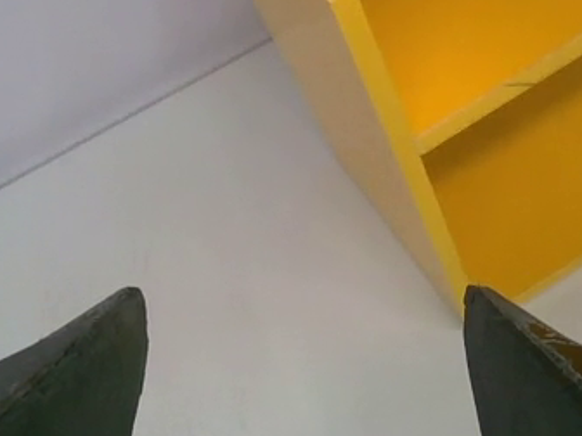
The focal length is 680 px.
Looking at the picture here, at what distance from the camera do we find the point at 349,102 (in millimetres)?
368

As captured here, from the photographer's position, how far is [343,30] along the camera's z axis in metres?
0.28

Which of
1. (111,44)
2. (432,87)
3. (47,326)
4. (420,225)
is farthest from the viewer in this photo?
(111,44)

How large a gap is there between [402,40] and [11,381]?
328 mm

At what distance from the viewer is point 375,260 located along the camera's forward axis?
1.762 ft

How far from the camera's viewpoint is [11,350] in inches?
25.48

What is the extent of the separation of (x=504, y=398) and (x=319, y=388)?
0.38 m

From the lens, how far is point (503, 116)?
558mm

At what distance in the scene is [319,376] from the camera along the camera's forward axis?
49.2 centimetres

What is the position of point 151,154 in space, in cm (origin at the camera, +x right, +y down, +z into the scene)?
(-15.4, -7.0, 75.2)

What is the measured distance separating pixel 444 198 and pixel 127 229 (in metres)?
0.33

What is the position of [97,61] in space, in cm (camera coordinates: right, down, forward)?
(-22.4, -18.2, 79.1)

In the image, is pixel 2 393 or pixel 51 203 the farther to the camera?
pixel 51 203

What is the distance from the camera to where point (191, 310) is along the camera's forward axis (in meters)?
0.58

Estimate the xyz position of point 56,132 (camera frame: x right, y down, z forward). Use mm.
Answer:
(-289, -106, 839)

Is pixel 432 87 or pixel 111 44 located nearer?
pixel 432 87

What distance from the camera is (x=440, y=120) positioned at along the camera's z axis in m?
0.33

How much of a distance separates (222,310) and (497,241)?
232 mm

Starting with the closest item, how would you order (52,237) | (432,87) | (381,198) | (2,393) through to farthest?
(2,393) < (432,87) < (381,198) < (52,237)

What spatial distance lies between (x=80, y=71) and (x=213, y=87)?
158mm

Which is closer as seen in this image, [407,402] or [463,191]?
[407,402]

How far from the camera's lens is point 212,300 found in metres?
0.58

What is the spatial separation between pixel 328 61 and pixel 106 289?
0.38 m
